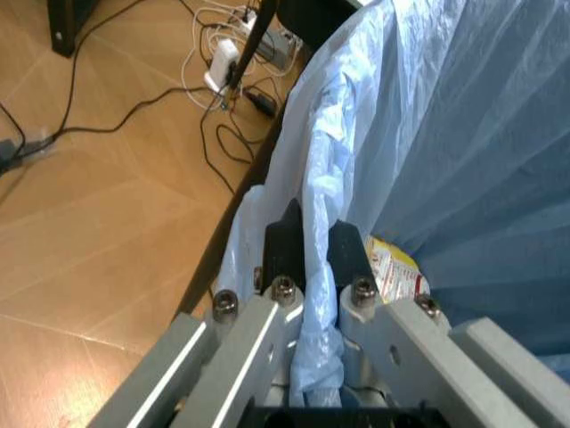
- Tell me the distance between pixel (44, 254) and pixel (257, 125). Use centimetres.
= 82.8
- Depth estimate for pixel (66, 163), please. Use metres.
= 0.826
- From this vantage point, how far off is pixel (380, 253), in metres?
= 0.232
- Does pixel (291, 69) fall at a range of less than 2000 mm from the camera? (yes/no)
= Yes
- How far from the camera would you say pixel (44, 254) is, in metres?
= 0.714
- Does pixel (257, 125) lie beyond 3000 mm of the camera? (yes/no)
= No
